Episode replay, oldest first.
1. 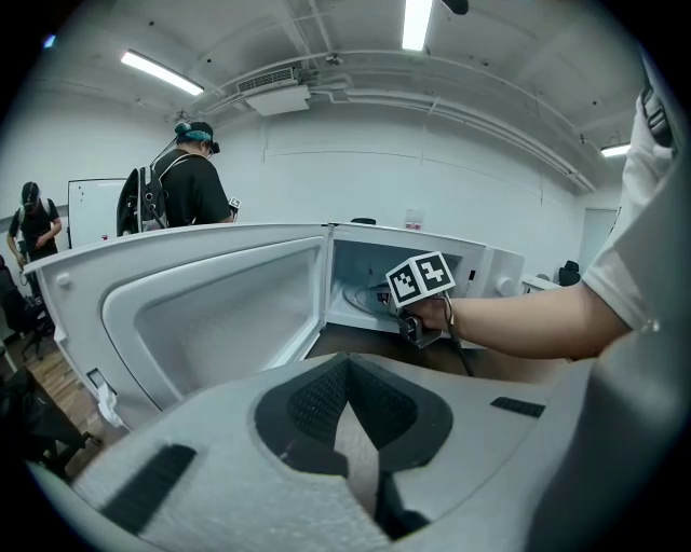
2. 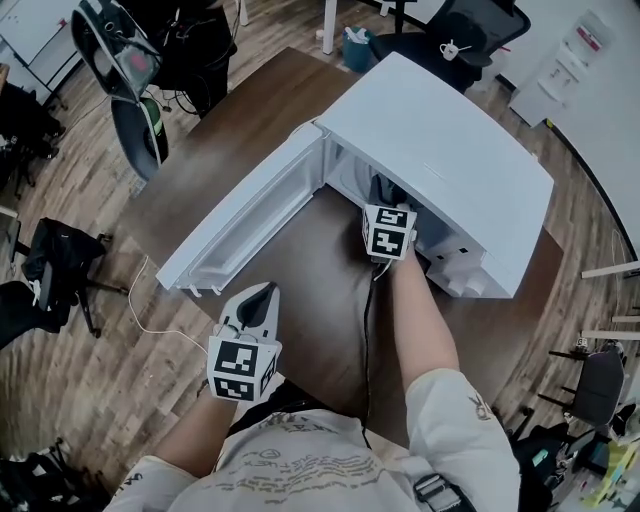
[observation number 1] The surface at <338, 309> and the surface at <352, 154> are 8.5 ft apart.
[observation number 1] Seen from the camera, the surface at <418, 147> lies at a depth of 6.5 ft.
